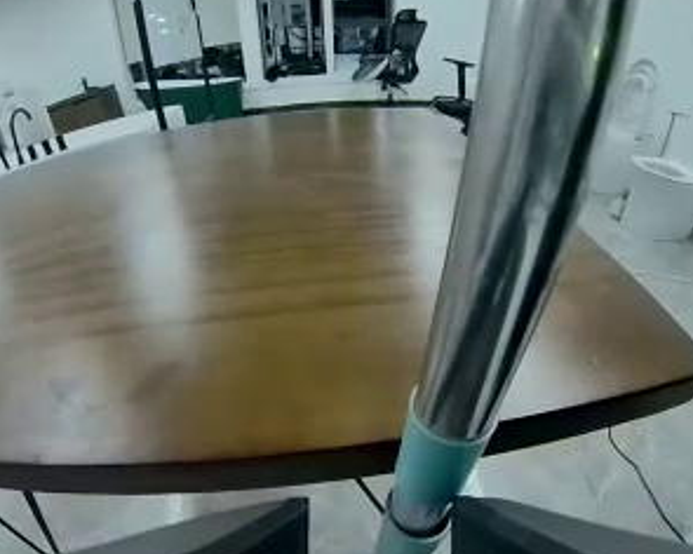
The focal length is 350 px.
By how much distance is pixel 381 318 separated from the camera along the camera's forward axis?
16.5 cm

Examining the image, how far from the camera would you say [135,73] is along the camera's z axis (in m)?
4.045

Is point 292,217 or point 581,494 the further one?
point 581,494

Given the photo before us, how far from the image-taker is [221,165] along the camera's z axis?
0.369 meters

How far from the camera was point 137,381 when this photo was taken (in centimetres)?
13.9

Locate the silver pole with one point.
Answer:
(525, 144)

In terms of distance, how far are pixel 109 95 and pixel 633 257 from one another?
5356mm

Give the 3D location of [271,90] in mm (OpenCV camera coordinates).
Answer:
(-946, -2328, 4217)

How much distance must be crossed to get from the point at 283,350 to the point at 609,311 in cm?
16.9

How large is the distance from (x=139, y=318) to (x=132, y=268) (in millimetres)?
57

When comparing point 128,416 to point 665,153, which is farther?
point 665,153

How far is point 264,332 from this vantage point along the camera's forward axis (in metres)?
0.160

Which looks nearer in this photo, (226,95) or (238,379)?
(238,379)

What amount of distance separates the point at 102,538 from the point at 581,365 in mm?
1103

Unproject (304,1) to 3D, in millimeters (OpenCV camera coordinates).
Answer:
(-545, -3284, 3738)

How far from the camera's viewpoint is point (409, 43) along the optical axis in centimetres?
364.6

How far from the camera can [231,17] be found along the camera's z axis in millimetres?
3743

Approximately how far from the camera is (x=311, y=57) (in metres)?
4.140
